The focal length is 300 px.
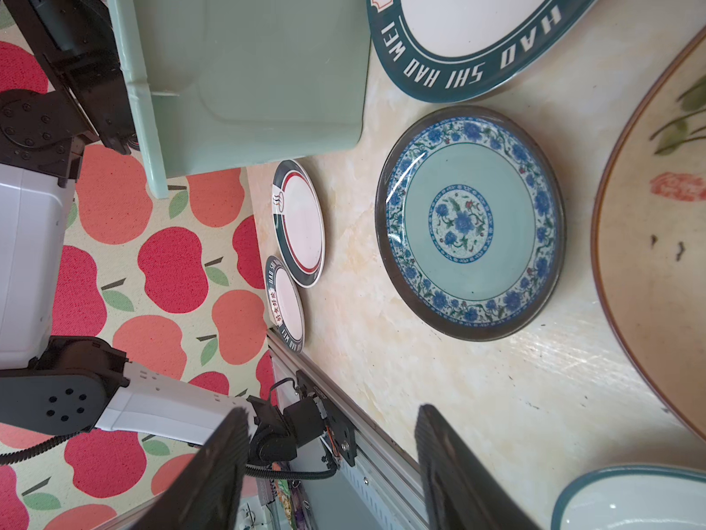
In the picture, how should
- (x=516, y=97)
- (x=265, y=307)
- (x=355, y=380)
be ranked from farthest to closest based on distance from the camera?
(x=265, y=307), (x=355, y=380), (x=516, y=97)

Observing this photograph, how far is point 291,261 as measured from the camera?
0.49 m

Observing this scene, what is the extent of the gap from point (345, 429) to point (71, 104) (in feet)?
1.60

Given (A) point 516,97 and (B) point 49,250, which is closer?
(A) point 516,97

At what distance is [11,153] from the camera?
229 mm

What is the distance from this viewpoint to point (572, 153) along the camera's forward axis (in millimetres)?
161

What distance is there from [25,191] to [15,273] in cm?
7.0

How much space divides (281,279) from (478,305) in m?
0.42

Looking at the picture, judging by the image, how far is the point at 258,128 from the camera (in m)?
0.23

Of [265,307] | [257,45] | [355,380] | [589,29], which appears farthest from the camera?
[265,307]

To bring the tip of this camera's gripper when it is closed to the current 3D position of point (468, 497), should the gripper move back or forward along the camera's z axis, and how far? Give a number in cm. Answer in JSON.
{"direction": "back", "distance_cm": 3.1}

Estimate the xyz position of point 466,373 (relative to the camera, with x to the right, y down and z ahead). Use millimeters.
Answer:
(91, 82, 251)

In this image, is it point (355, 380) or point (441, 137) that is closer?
point (441, 137)

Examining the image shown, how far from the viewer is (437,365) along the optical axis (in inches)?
10.90

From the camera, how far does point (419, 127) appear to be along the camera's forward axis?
0.705 feet

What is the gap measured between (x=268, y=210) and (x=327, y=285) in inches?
9.38

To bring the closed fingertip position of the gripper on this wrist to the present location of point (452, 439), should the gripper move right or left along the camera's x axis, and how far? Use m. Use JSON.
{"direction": "right", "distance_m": 0.033}

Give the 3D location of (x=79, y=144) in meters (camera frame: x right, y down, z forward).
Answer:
(-0.273, -0.113, 0.269)

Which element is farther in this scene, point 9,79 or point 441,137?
point 9,79

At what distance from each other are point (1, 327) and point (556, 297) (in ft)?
1.45

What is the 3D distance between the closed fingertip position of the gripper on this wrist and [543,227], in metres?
0.15

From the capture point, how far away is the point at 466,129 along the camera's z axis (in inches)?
7.66

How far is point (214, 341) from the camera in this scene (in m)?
0.72

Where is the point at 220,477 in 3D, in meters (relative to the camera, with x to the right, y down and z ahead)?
(-0.033, 0.049, 0.072)

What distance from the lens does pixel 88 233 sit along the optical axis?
1.806ft

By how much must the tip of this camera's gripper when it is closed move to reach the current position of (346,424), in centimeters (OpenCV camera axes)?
(-0.4, 17.6, 35.7)

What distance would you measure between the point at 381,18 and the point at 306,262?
1.001 ft
